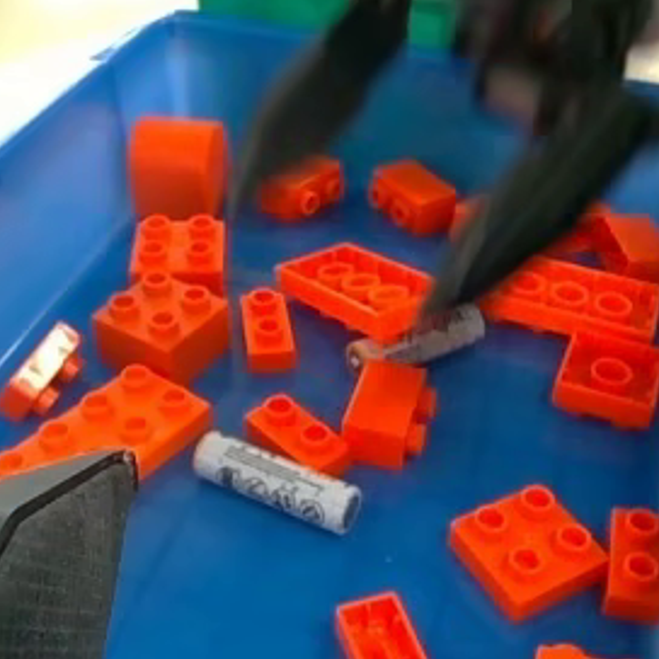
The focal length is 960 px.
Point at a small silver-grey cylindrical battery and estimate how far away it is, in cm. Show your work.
Pixel: (245, 468)
Opposite edges: (198, 449), (355, 514)
Apparent size = √((355 - 198)² + (514 - 449)²) = 170 px
Actual size ≈ 4.7 cm
Depth = focal length · actual size / apparent size = 960 · 4.7 / 170 = 26.5 cm
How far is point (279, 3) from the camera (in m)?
0.37
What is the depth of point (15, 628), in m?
0.07
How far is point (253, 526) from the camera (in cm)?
25.3
